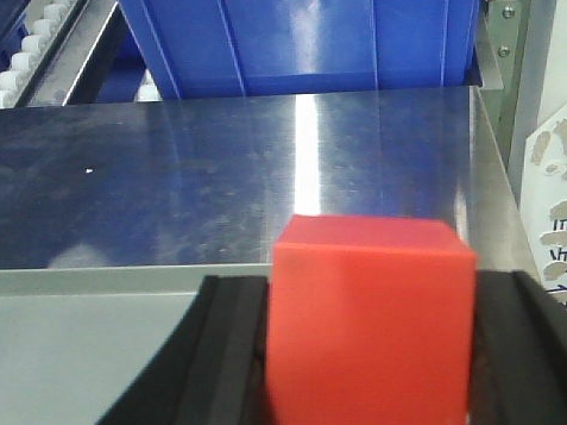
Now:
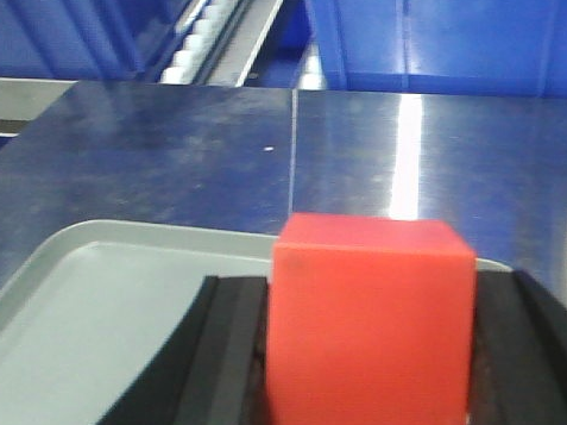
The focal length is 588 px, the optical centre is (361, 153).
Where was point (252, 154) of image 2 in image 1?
[69, 178]
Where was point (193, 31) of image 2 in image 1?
[20, 49]
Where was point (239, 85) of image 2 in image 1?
[64, 103]
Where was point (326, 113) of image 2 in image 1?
[155, 126]
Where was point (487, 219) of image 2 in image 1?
hidden
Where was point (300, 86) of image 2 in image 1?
[136, 98]
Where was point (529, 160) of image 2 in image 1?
[362, 153]
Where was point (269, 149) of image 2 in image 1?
[89, 171]
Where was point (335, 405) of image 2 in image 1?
moved
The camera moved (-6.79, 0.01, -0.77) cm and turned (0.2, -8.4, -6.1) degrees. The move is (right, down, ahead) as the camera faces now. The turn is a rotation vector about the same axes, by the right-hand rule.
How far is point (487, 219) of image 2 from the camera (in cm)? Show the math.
In image 1: hidden, so can't triangulate
Estimated depth ≈ 43.7 cm
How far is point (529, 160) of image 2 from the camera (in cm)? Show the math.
In image 1: (362, 153)
Lens distortion: small
Without the rotation = (362, 153) rotated by (-0.2, 8.4, 6.1) degrees = (449, 160)
Shift in x = 449 − 529 = -80 px
Pixels from centre = 449 − 361 = 88 px
Depth = (focal length × move right − pixels from centre × move ahead) ÷ shift = (588 × (-6.79) − 88 × (-0.77)) ÷ (-80) = (-3992.52 − (-67.76)) ÷ (-80) = -3924.76 ÷ (-80) = 49.1 cm
